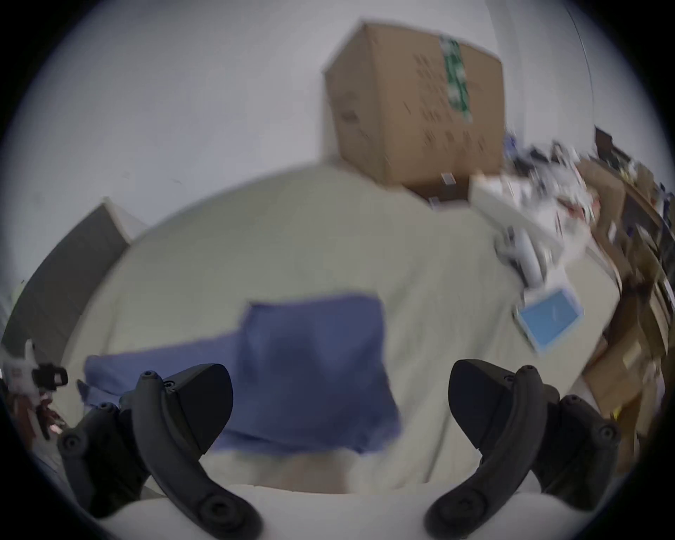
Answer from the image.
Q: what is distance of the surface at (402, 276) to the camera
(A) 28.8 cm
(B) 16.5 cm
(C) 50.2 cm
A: A
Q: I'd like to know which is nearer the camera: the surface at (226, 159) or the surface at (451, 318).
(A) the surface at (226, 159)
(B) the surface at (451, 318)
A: B
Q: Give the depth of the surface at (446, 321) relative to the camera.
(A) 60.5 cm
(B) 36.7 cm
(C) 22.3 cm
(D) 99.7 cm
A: C
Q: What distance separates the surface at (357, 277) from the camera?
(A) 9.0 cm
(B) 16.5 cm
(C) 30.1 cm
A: C
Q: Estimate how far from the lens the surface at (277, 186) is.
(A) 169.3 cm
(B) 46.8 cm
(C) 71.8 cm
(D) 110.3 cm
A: C
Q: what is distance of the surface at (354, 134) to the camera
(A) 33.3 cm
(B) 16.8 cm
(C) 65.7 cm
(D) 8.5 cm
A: C
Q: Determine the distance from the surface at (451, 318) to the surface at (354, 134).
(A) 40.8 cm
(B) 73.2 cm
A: B
